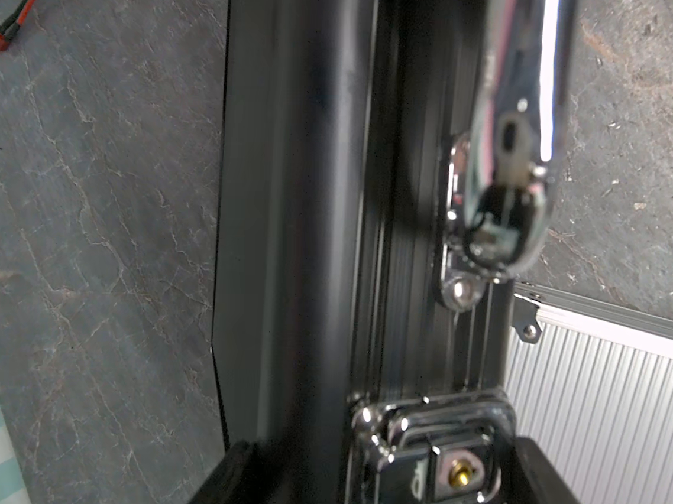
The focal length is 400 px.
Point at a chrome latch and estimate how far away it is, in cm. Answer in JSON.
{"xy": [430, 449], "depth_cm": 7.4}
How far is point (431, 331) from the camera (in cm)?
7.6
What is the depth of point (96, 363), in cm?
33.3
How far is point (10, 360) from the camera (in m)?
0.354
